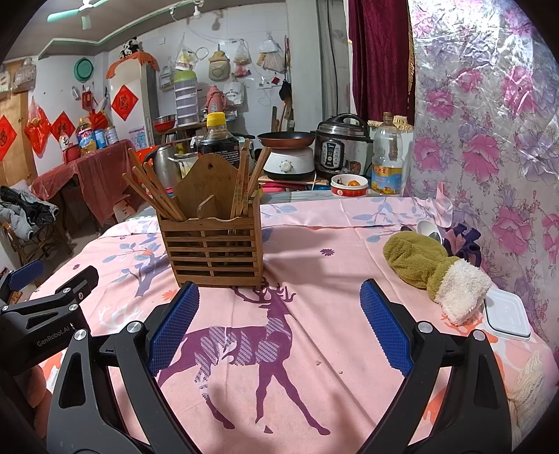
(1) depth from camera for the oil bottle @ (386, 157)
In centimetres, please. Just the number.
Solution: 63.4
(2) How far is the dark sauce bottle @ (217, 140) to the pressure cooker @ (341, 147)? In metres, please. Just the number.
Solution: 0.624
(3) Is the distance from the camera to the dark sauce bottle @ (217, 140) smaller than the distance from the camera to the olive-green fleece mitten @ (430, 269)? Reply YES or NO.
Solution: NO
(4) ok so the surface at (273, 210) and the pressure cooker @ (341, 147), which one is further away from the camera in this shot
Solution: pressure cooker @ (341, 147)
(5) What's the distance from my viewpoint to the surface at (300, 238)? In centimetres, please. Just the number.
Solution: 44.2
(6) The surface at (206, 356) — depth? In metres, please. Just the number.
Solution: 0.203
